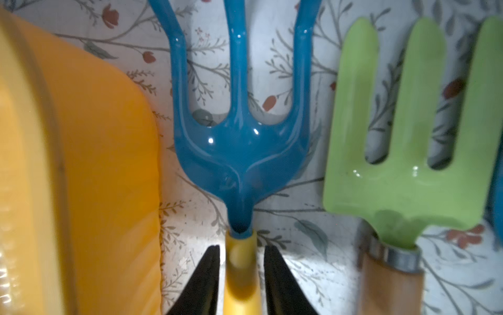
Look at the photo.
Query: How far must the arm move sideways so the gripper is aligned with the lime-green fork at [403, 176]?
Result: Right 7.7 cm
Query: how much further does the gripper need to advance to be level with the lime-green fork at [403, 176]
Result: Approx. 1.1 cm
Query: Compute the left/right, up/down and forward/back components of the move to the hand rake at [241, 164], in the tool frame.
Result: Left 0.3 cm; up 4.2 cm; forward 1.9 cm
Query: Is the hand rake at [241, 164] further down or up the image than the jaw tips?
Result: Up
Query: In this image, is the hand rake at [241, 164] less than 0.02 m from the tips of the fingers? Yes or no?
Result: No
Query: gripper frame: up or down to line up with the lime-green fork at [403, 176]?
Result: Up
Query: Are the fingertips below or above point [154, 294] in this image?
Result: Above
